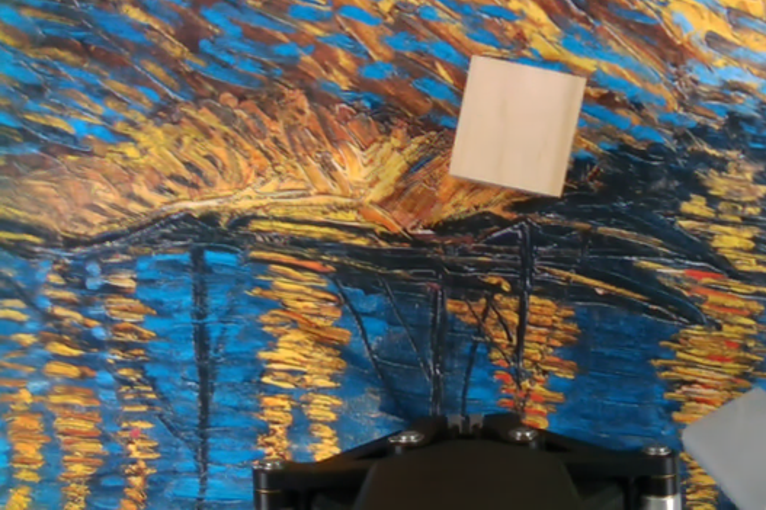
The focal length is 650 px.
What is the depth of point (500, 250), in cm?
40.4
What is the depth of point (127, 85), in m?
0.391
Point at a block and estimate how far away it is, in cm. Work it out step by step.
Location: (521, 100)
Endpoints: (504, 187), (529, 67)
Apparent size = √((529 − 504)² + (187 − 67)²) = 123 px
Real size ≈ 6.2 cm
Depth = focal length × real size ÷ apparent size = 650 × 6.2 ÷ 123 = 32.8 cm
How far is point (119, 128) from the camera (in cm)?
39.4
